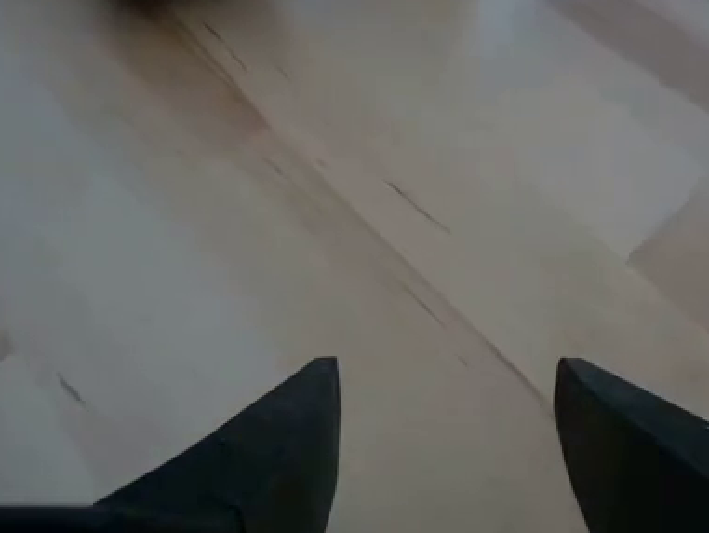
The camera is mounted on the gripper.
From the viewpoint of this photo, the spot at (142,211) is 173 mm away.
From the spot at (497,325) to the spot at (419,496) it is 46 mm.
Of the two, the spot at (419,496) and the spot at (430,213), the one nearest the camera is the spot at (419,496).
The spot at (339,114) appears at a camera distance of 189 mm.
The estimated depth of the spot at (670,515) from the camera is 67 mm.
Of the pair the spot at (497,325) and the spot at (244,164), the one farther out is the spot at (244,164).
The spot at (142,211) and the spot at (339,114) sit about 65 mm from each other.
